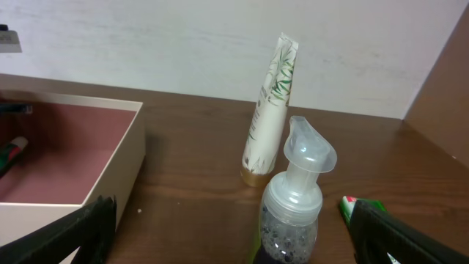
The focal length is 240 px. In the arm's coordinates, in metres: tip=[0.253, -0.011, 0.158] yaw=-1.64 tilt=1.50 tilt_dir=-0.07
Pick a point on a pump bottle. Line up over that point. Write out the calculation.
Pump bottle: pixel (294, 198)
Going straight down, the gripper lands: below the image
Offset right in the image ≈ 0.047 m
Offset up in the image ≈ 0.056 m
Image right, in the arm's axes = (cos(yaw), sin(yaw)) = (cos(-1.64), sin(-1.64)) = (-0.069, -0.998)
Image up, in the arm's axes = (-sin(yaw), cos(yaw)) = (0.998, -0.069)
Move = offset right × image right + offset up × image up = 0.047 × (-0.069, -0.998) + 0.056 × (0.998, -0.069) = (0.053, -0.051) m
New position = tip + move = (0.253, -0.011) + (0.053, -0.051) = (0.306, -0.062) m
Distance to move = √(0.053² + (-0.051)²) = 0.074 m
Already lined up (within 0.02 m)? 0.074 ≥ 0.02, so no
